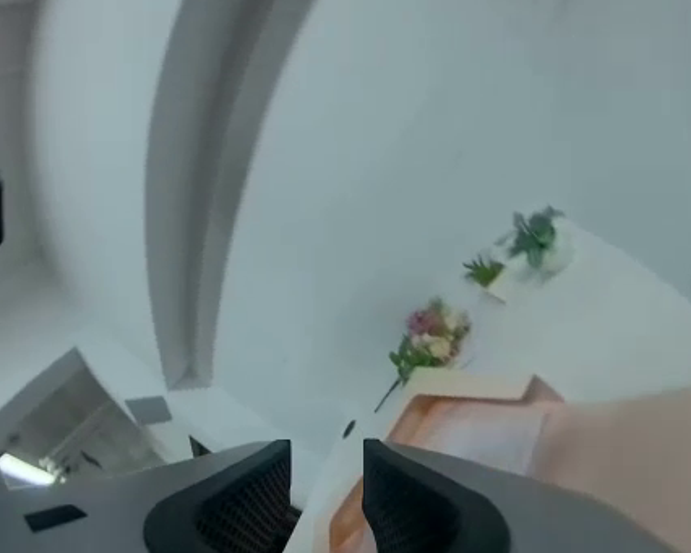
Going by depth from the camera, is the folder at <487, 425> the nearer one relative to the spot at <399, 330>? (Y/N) Y
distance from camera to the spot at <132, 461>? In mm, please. ~3000 mm
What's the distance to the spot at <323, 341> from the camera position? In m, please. ~0.633 m
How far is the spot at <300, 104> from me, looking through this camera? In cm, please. ~43.0 cm
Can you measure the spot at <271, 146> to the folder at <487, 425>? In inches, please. ~23.5 in
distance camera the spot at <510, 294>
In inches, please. ~14.0 in
